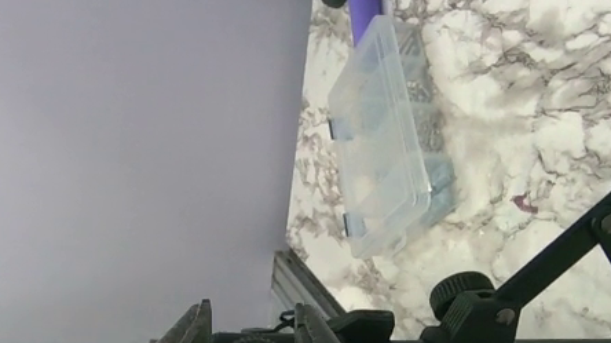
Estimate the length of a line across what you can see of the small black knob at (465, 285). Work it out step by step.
True size ~ 2.1 cm
Edges: (431, 306), (485, 274)
Size in pixels = sqrt((485 - 431)**2 + (306 - 274)**2) = 63 px
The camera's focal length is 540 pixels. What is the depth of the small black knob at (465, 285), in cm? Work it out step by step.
Depth = focal length * true size / size in pixels = 540 * 2.1 / 63 = 18.0 cm
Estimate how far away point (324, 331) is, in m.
0.117
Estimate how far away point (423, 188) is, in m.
0.442
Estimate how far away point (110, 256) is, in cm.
87.0
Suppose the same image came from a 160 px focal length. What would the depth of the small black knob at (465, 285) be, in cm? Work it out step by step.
Depth = focal length * true size / size in pixels = 160 * 2.1 / 63 = 5.3 cm
